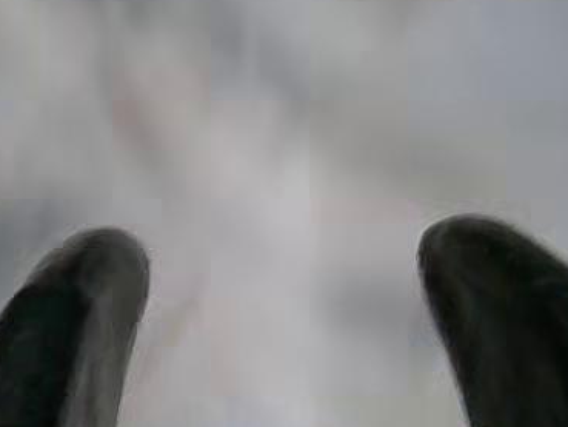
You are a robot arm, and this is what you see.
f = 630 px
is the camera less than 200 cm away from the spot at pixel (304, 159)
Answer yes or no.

Yes

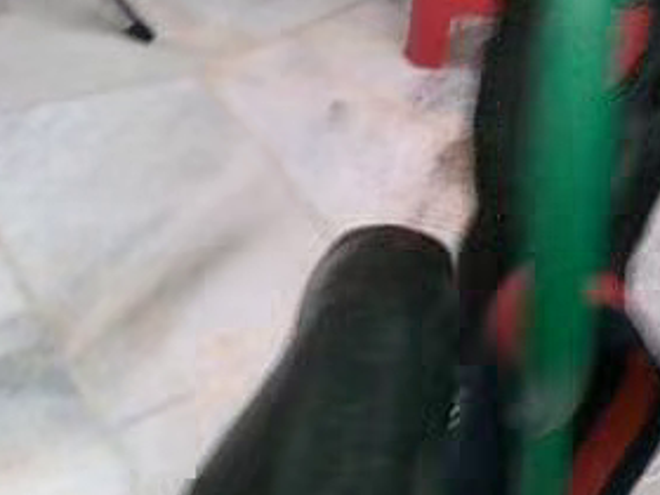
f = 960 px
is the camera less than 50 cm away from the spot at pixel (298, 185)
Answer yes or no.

No

